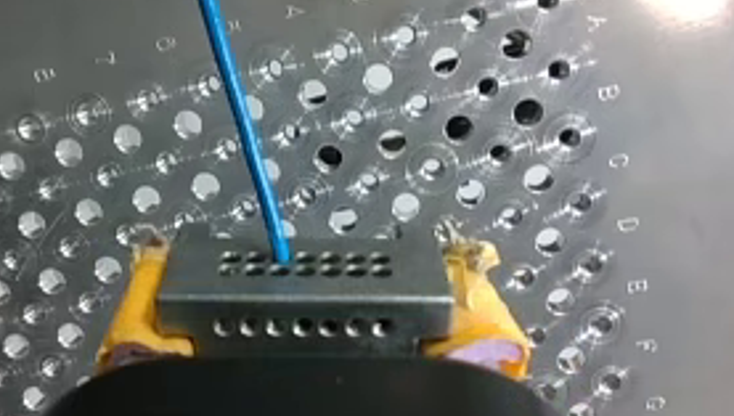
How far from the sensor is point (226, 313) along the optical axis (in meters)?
0.11

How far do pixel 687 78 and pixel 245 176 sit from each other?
0.469 ft

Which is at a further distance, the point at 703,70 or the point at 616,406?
the point at 616,406

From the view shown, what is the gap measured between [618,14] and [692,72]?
2.9cm

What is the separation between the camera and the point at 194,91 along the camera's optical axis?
0.864ft

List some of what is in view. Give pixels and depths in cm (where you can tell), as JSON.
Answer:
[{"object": "blue cable", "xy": [229, 80]}, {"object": "grey connector", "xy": [300, 292], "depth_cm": 11.3}]

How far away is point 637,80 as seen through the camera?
256mm

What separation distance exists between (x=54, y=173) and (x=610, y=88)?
18.6cm

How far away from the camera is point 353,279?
0.382ft

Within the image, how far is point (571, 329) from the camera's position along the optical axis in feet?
0.90

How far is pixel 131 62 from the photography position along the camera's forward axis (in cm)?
26.2

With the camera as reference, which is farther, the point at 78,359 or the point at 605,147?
the point at 78,359

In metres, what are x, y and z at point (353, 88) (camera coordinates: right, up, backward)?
(-0.004, 0.039, -0.261)

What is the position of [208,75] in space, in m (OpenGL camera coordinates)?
(-0.052, 0.044, -0.262)

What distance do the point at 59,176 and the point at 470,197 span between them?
141 millimetres

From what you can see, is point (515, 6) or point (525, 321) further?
point (525, 321)

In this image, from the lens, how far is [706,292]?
27.0cm

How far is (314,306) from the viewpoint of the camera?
0.11 metres
